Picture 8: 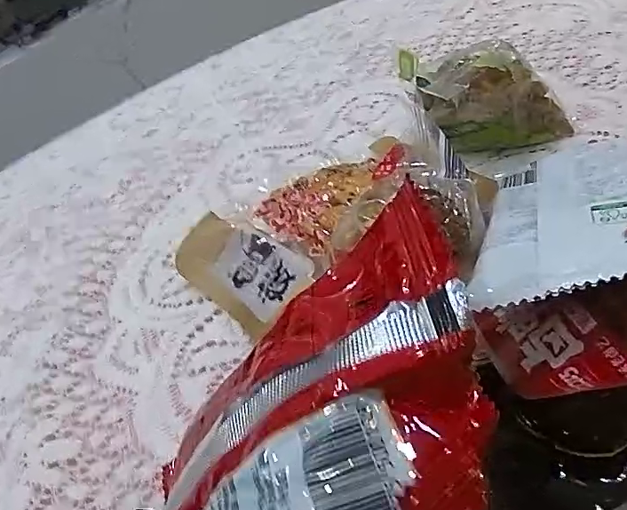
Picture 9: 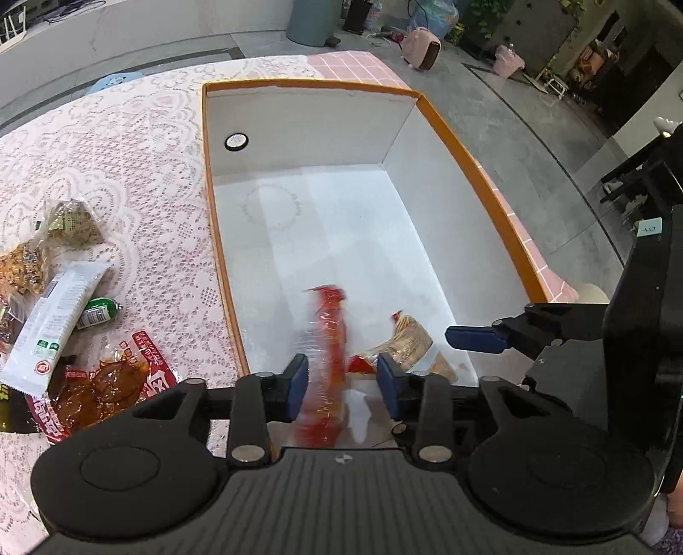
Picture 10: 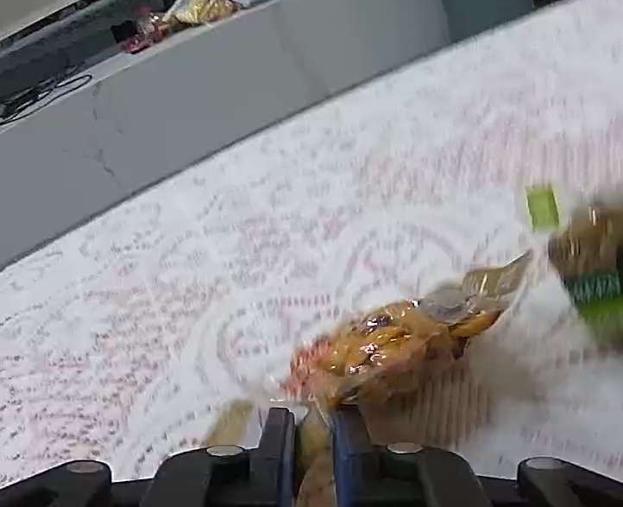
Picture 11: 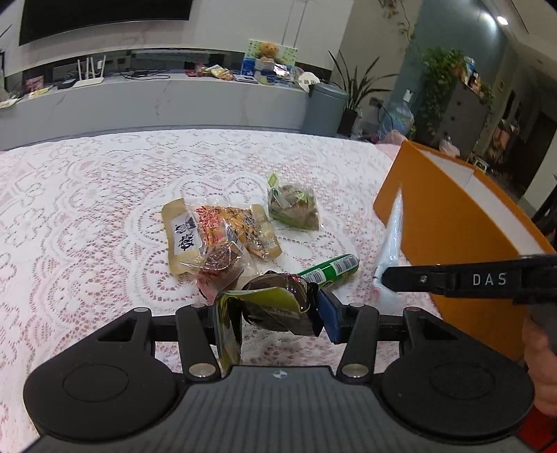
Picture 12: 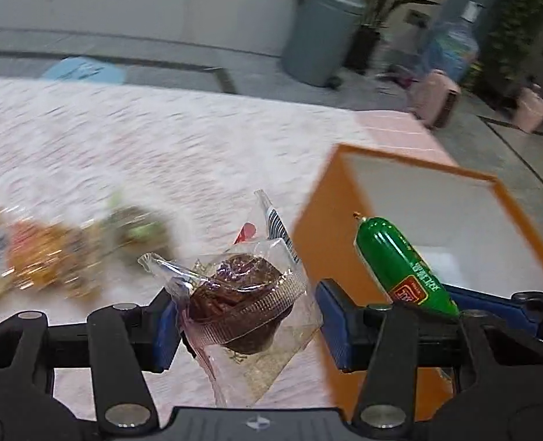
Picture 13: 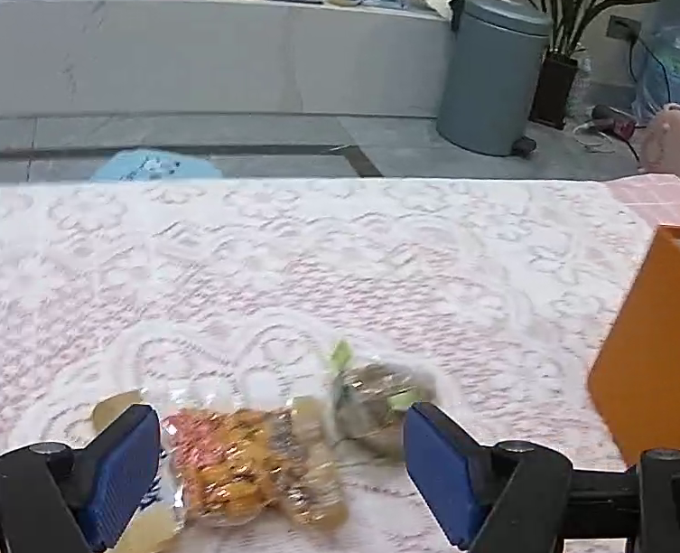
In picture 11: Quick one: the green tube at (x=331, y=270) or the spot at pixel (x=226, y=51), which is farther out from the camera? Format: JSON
{"answer": "spot at pixel (x=226, y=51)"}
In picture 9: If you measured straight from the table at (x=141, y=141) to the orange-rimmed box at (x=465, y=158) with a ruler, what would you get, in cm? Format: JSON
{"answer_cm": 35.5}
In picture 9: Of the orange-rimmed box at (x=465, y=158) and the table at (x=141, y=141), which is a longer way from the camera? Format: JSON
{"answer": "table"}
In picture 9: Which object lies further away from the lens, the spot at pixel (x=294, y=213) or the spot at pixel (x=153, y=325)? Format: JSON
{"answer": "spot at pixel (x=294, y=213)"}
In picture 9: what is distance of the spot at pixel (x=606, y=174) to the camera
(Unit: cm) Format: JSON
{"answer_cm": 185.5}
